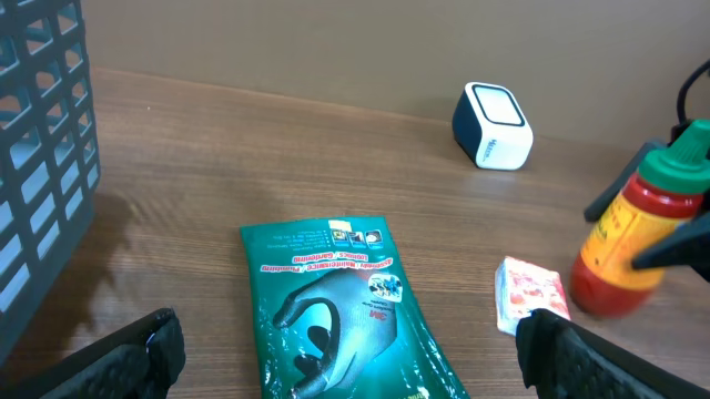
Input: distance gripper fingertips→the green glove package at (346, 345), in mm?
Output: 163 millimetres.
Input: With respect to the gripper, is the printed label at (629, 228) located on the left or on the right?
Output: Right.
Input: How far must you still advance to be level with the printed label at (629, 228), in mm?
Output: 174 millimetres.
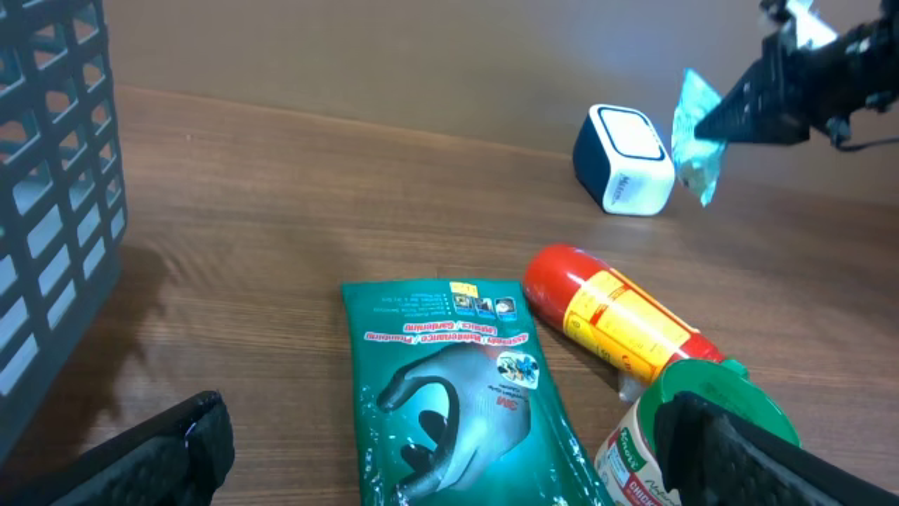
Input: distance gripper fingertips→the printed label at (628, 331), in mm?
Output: 229 millimetres.
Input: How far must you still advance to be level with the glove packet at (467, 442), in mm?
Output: 105 millimetres.
